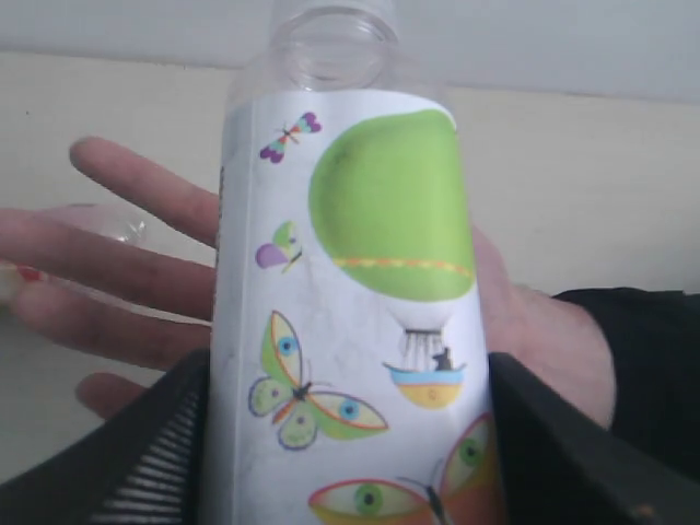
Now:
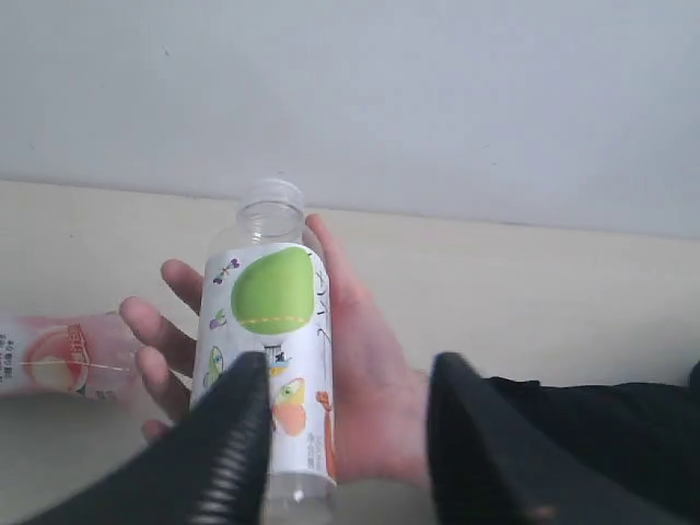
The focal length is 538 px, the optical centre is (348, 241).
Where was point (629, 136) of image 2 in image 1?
out of view
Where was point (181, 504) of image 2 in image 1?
on the gripper
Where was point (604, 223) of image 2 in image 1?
[691, 95]
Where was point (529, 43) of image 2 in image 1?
out of view
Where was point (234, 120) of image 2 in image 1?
out of view
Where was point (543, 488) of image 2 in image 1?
on the gripper
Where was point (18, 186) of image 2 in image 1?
out of view
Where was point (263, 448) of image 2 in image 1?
on the gripper
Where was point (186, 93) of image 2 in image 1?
out of view
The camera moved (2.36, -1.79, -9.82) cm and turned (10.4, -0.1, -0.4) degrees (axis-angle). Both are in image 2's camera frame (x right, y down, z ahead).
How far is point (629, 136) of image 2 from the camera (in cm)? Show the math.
Match in image 1: out of view, so can't triangulate
Depth: about 48.9 cm
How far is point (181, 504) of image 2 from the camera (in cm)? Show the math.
Match in image 1: it moves with the camera, so can't triangulate
Depth: about 6.3 cm
